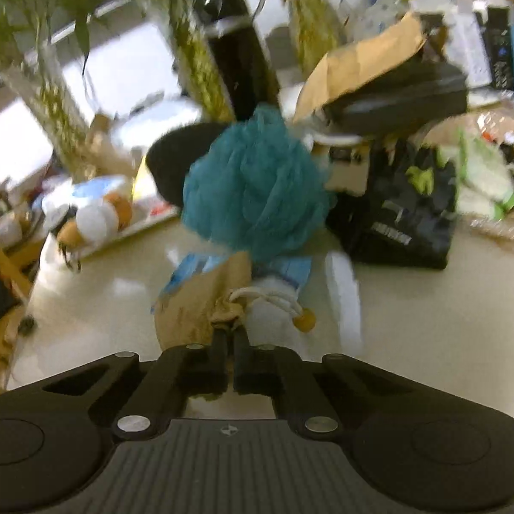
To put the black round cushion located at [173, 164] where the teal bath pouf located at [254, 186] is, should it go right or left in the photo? right
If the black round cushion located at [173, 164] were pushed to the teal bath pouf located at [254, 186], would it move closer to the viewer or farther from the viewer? closer
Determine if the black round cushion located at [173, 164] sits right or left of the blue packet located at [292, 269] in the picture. left
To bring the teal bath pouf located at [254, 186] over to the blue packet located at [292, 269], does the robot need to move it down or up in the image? down
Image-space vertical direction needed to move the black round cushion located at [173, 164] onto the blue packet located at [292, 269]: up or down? down
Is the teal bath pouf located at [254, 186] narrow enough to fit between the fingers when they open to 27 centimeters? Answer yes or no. Yes.
